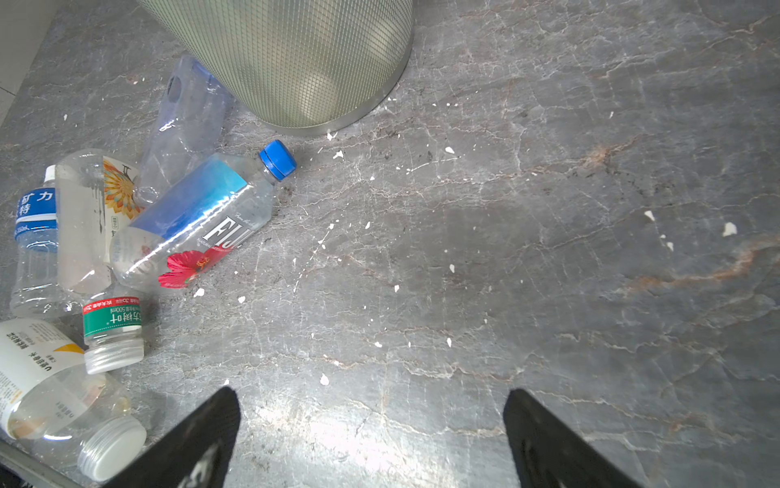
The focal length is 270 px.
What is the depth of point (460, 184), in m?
0.248
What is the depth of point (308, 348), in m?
0.246
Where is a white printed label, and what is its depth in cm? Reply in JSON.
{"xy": [53, 354], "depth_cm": 25.5}
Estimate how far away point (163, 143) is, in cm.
27.4
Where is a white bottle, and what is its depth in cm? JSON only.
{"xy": [96, 205], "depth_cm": 26.6}
